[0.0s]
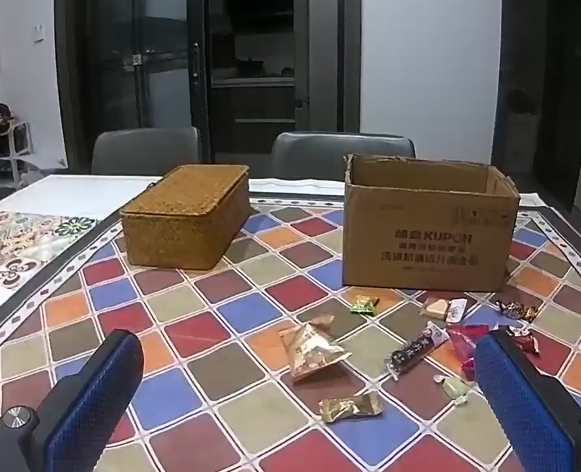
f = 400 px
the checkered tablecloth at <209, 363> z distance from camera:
42.3 centimetres
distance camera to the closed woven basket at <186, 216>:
56.8 centimetres
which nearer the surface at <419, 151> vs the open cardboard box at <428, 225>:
the open cardboard box at <428, 225>
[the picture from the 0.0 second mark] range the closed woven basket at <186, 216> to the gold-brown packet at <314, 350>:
28.2 centimetres
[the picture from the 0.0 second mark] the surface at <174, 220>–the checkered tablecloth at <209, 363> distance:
23.5 centimetres
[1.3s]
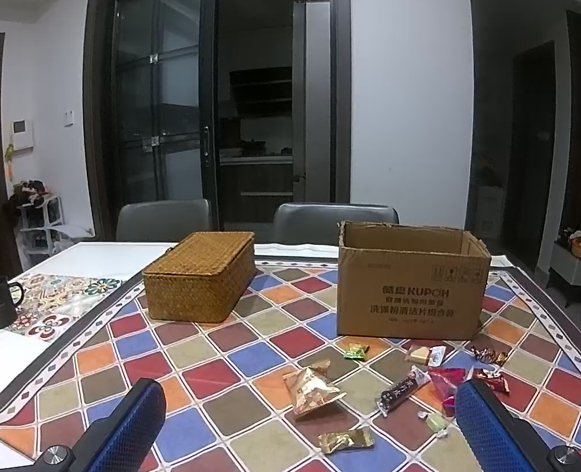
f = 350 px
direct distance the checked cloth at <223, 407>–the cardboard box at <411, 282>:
31.4 centimetres
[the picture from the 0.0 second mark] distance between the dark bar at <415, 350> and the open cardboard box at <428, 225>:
16.3 centimetres
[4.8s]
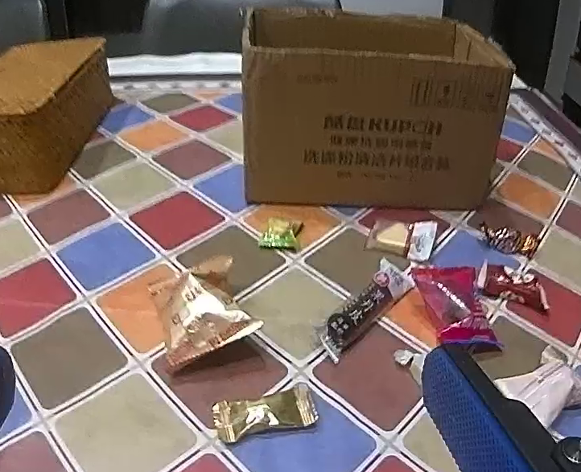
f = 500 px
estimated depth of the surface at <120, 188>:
47.0 centimetres
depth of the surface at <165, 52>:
82.2 centimetres
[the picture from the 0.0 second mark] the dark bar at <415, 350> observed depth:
41.0 centimetres
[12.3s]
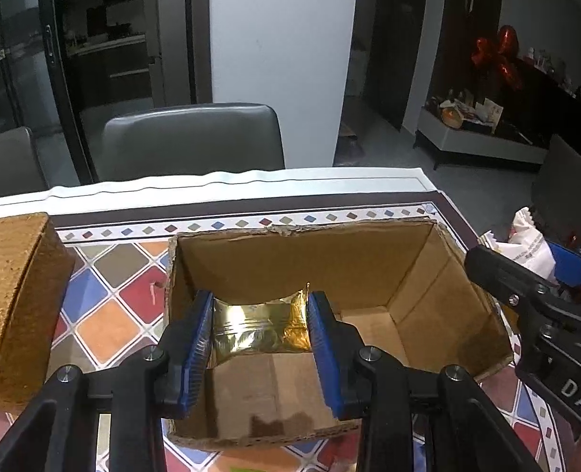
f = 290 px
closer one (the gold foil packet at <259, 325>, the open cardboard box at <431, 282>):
the gold foil packet
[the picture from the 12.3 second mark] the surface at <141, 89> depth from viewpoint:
253.1 centimetres
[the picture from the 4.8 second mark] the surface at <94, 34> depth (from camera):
323.4 centimetres
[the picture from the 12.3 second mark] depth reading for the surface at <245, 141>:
54.1 centimetres
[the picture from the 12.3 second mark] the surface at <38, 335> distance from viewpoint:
22.8 centimetres
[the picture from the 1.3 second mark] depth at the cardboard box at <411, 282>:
48.7 centimetres
